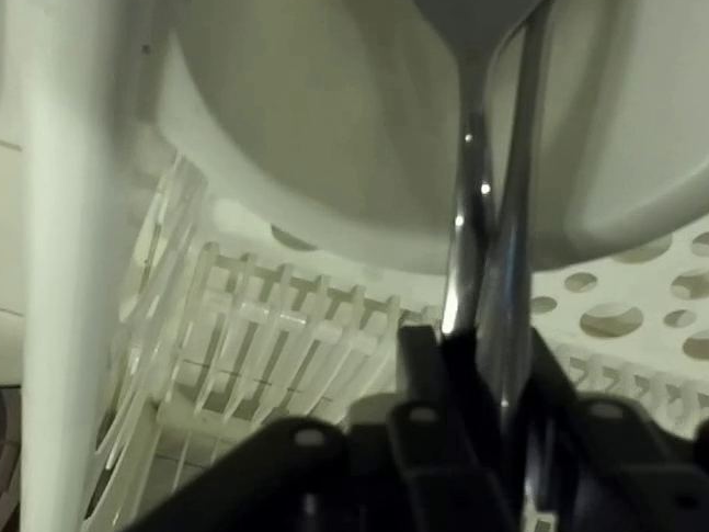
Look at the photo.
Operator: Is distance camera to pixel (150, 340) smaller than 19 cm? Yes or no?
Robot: no
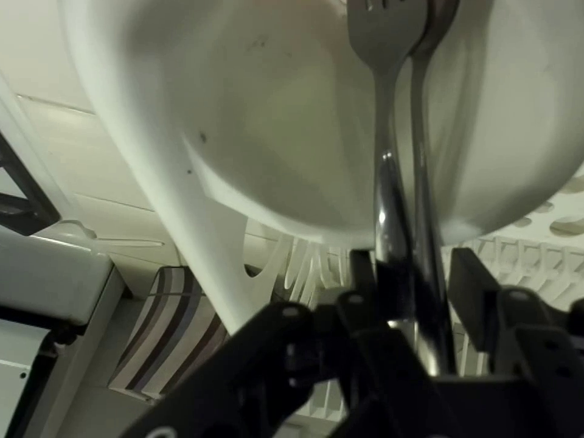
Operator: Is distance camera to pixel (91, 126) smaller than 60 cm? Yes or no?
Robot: yes
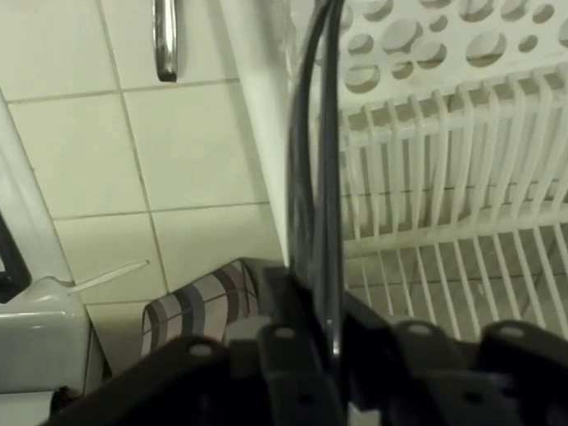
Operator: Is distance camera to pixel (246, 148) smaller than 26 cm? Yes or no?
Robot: no
